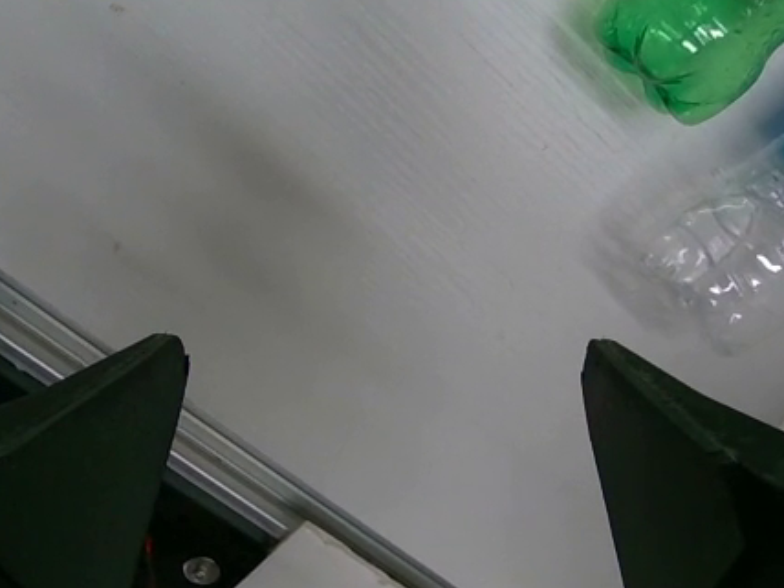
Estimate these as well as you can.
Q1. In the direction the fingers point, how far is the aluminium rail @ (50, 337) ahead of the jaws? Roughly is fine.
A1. 11 centimeters.

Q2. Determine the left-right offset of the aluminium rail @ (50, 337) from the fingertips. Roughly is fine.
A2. Left 17 centimeters.

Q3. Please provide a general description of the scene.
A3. A pale, lightly marked surface fills most of the view, with a translucent green plastic bottle and a clear plastic bottle partly visible at the right. A metal rail runs diagonally across the lower left, beside a dark area. Two dark gripper fingers extend into the view from the lower left and lower right.

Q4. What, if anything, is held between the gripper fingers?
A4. Nothing is held.

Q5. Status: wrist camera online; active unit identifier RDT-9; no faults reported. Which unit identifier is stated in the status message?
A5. RDT-9

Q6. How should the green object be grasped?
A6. It should be gripped gently around its sides, as its thin plastic may deform under pressure.

